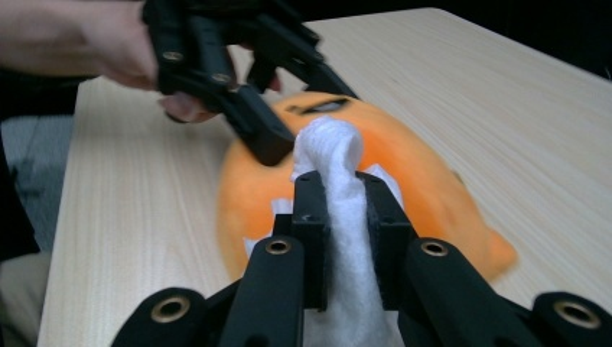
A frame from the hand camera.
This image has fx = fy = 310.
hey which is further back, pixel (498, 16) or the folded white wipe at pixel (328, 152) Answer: Pixel (498, 16) is more distant.
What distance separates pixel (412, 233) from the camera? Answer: 0.07 m.
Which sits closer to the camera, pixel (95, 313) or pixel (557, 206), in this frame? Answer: That would be pixel (95, 313).
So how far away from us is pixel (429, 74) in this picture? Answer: It's about 0.40 m away.
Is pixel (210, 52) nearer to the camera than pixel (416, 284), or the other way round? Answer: Pixel (416, 284) is the nearer one.
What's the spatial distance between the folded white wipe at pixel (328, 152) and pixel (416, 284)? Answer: roughly 0.05 m
